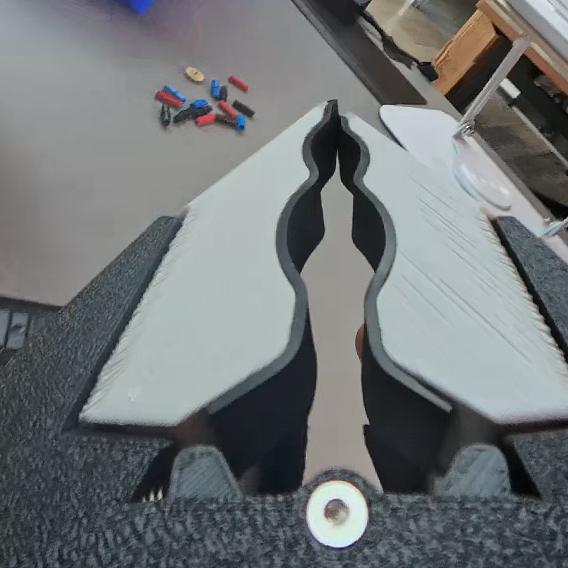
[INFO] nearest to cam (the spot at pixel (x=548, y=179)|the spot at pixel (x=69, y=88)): the spot at pixel (x=69, y=88)
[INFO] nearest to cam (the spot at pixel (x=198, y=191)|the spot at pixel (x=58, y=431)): the spot at pixel (x=58, y=431)
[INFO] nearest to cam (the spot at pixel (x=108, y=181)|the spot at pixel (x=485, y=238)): the spot at pixel (x=485, y=238)
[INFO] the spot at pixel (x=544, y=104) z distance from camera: 164.1 cm
